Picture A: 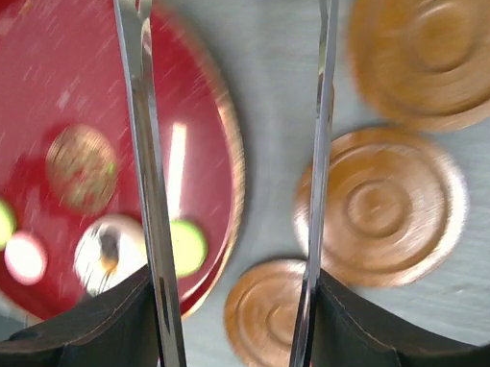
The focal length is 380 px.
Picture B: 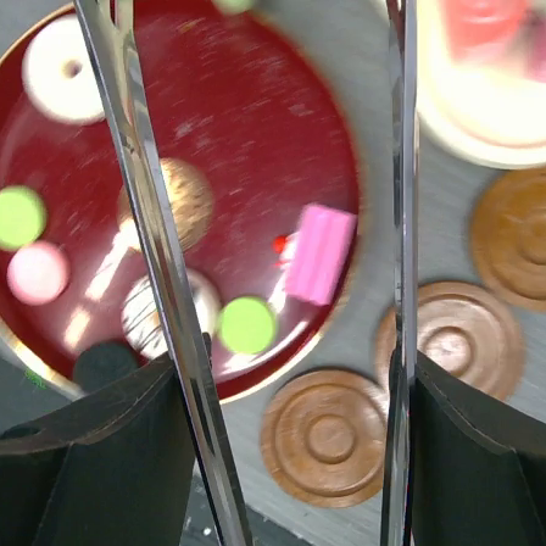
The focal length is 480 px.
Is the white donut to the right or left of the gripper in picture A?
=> left
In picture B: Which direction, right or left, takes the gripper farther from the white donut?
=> right
